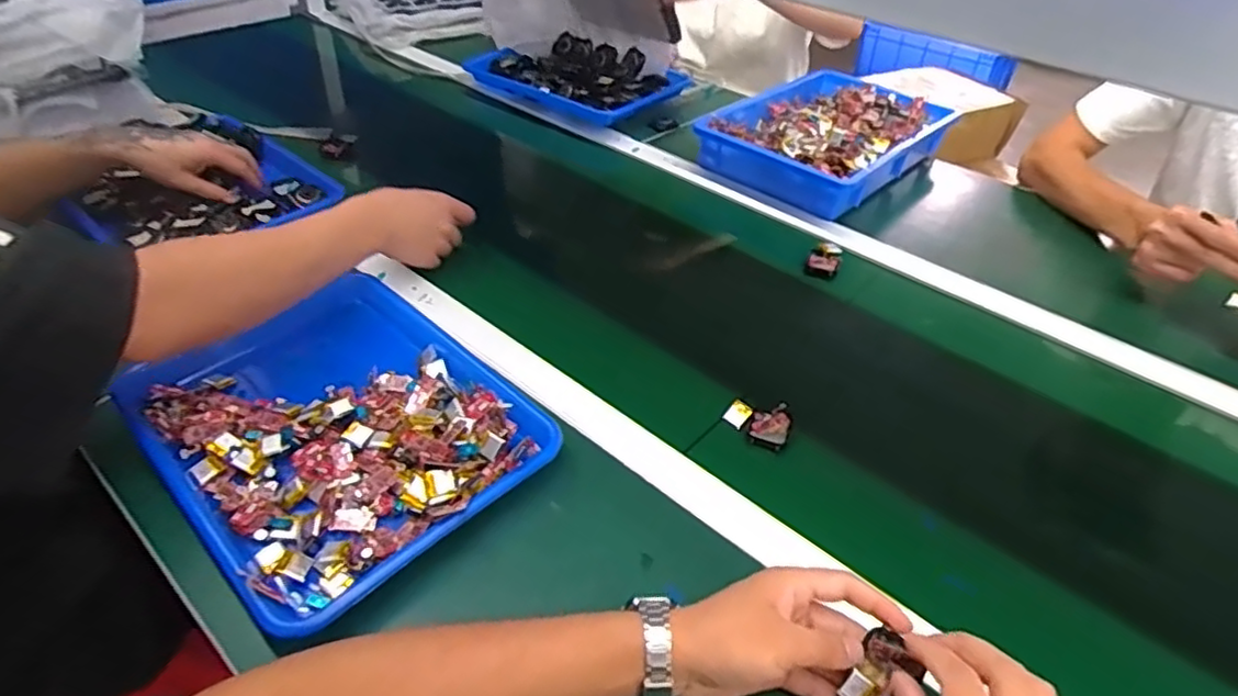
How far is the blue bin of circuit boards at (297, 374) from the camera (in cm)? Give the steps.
Edge pixels: (245, 609), (541, 407)
Real size ≈ 30.9 cm
Apparent size = √((541 − 245)² + (609 − 407)²) = 358 px
Focal length ≈ 690 px
Depth = focal length × real size / apparent size = 690 × 30.9 / 358 = 59.6 cm
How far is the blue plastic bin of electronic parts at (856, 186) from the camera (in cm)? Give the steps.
Edge pixels: (697, 161), (958, 114)
Real size ≈ 39.2 cm
Apparent size = √((958 − 697)² + (161 − 114)²) = 265 px
Depth = focal length × real size / apparent size = 690 × 39.2 / 265 = 102.1 cm
